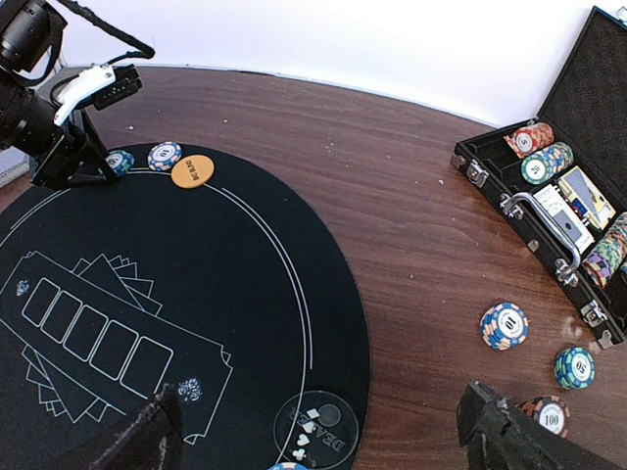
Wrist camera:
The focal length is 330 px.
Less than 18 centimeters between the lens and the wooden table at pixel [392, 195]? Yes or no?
no

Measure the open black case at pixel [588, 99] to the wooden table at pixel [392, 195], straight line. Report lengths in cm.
33.9 centimeters

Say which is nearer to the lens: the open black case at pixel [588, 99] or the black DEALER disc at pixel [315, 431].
the black DEALER disc

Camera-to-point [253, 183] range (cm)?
34.1 centimeters

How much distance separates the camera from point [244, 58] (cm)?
49.1 centimeters

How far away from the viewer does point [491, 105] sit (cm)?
44.6 centimeters

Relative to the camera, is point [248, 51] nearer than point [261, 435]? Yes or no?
no

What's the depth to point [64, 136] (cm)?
23.3 centimeters

